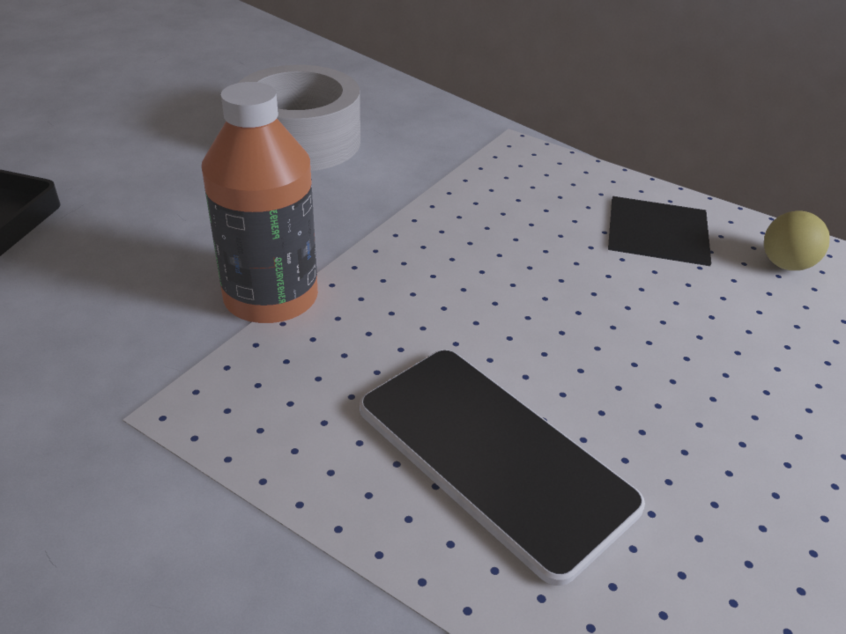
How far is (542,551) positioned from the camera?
370 mm

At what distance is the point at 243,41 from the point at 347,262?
424 millimetres

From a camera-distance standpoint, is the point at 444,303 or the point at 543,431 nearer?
the point at 543,431

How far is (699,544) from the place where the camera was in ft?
1.268

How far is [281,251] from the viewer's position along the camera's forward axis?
467mm

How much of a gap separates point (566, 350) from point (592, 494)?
117 millimetres

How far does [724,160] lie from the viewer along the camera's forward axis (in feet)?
2.820

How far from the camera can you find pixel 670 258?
56.9 centimetres

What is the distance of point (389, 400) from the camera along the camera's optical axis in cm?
44.1

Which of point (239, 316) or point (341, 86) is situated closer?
point (239, 316)

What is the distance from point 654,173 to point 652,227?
0.363 metres

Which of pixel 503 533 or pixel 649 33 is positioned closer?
pixel 503 533

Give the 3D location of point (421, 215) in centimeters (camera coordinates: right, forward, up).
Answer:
(-0.1, 60.2, 7.9)

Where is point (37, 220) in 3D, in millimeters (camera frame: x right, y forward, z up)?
(-283, 571, 71)

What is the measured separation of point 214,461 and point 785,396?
33.4 cm

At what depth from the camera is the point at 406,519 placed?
39.0 centimetres

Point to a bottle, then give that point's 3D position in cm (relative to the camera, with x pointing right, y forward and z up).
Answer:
(261, 210), at (-9.2, 44.4, 6.1)

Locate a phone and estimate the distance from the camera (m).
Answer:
(504, 465), 0.409 m

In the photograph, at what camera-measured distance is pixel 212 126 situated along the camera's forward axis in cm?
70.0
